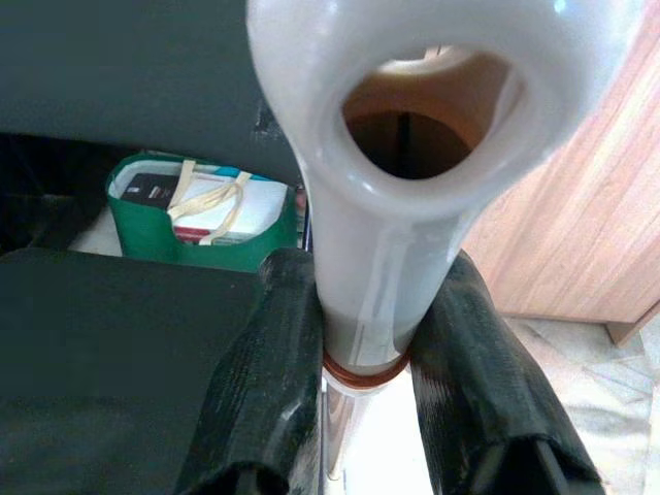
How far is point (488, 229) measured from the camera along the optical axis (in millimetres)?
725

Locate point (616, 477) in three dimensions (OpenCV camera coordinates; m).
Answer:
(0.510, 0.417, 0.761)

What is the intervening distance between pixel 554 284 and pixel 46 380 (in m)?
0.820

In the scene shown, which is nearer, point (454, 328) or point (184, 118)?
point (454, 328)

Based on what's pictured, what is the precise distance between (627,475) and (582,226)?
468 millimetres

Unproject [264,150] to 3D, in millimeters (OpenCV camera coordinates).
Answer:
(-56, -79, 342)

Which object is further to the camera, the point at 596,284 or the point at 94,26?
the point at 596,284

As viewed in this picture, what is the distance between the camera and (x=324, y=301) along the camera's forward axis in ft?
0.246

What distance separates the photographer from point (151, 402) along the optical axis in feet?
1.257

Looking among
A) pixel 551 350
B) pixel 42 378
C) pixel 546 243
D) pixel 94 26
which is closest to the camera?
pixel 94 26

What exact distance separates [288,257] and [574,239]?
77.8 centimetres

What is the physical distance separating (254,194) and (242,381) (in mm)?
825

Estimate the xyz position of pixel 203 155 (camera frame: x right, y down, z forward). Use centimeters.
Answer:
(-11.0, -7.8, 35.6)

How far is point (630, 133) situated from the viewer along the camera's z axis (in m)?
0.584

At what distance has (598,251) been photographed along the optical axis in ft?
2.467

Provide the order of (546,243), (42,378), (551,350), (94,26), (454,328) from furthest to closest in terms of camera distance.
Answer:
1. (551,350)
2. (546,243)
3. (42,378)
4. (94,26)
5. (454,328)

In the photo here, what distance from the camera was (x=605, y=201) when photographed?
671 mm

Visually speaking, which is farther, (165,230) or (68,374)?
(165,230)

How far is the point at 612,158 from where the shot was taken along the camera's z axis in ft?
2.013

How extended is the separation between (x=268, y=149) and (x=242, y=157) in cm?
2.4

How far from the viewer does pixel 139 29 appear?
0.317 m

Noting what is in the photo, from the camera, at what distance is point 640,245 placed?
73.7 cm

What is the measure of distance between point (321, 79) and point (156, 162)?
0.934 m
